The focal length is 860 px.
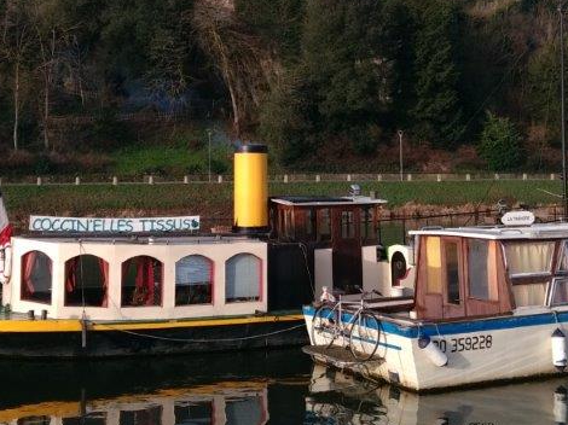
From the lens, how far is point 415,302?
1606cm

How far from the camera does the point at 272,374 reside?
1600 centimetres

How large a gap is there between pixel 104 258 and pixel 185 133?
41868 mm

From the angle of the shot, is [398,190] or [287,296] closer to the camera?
[287,296]

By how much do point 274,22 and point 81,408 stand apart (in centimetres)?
5127

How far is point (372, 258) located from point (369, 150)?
37469 millimetres

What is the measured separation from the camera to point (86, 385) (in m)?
15.1

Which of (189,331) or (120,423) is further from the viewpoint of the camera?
(189,331)

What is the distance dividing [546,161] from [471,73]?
28.4ft

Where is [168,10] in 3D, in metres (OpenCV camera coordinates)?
(-8.12, -14.22, 59.29)

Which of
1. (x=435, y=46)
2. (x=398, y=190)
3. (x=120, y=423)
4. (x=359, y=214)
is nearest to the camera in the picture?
(x=120, y=423)

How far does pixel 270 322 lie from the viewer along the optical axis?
1722 centimetres

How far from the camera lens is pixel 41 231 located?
1783 centimetres

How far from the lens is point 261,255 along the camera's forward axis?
1755 centimetres

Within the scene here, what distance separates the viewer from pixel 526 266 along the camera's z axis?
15.1 m

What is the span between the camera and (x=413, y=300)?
53.7 feet

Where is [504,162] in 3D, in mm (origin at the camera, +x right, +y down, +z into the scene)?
(14082, -3248, 55163)

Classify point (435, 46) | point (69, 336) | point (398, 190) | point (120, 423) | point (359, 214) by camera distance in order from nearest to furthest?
point (120, 423)
point (69, 336)
point (359, 214)
point (398, 190)
point (435, 46)

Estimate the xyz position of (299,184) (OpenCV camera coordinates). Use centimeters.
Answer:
(84, -163, 4834)

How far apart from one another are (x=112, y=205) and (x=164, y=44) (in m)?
18.3

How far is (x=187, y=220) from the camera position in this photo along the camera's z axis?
61.0 feet

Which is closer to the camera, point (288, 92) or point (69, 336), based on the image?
point (69, 336)

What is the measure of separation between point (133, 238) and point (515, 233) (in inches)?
290
